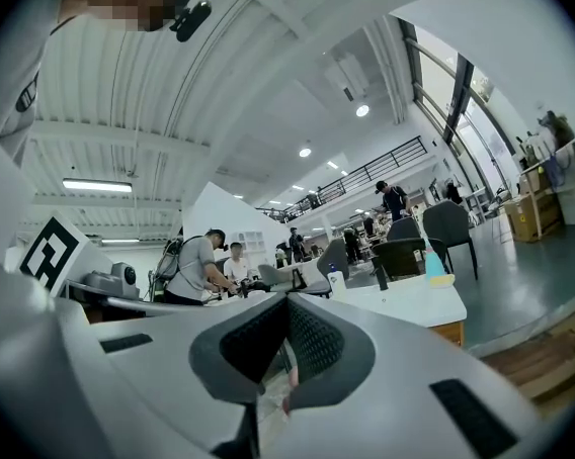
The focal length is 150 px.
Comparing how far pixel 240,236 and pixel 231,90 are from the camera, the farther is pixel 240,236.
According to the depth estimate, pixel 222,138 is 1.67m from the camera.
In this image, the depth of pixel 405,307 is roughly 0.44m.
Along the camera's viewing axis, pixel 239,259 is 2.55m out.
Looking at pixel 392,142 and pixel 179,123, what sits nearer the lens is pixel 179,123.
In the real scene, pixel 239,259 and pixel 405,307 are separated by 2.46m, point to point.
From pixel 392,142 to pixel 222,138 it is 6.48m.
